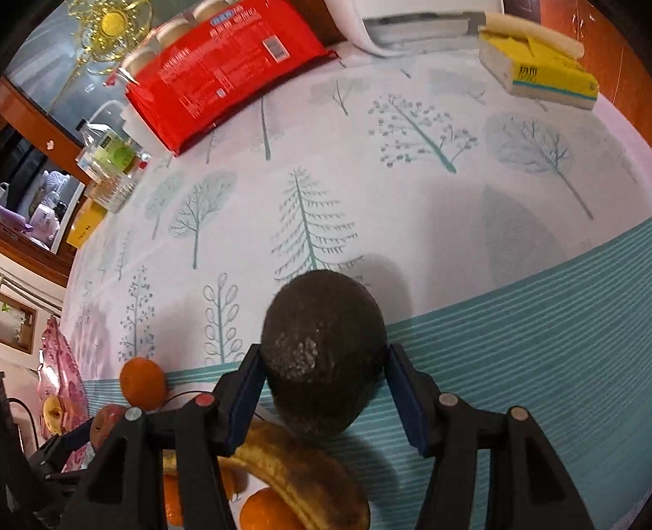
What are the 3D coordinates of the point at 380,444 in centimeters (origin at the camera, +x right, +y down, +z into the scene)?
(2.8, 9.2, 10.8)

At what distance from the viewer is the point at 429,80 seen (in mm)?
216

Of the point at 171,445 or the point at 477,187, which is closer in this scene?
the point at 171,445

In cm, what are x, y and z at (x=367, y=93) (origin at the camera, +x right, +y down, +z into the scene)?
(4.5, -18.8, 23.4)

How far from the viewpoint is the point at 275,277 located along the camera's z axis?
172mm

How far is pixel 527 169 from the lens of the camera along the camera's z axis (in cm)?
13.9

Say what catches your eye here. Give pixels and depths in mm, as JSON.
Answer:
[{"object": "dark avocado", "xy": [323, 354], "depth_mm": 90}, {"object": "table", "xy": [514, 350], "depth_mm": 103}]

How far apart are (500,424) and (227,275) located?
0.192m

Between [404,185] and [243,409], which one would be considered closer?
[243,409]

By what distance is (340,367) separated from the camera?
0.297 feet

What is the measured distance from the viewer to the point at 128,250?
0.279 metres

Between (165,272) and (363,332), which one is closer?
(363,332)

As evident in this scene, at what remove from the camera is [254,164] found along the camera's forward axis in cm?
23.8

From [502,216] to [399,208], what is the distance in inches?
2.74

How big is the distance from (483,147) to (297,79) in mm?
285

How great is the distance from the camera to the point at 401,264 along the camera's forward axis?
14.6 cm

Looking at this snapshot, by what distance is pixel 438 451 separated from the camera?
0.184ft

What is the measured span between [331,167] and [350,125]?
58mm
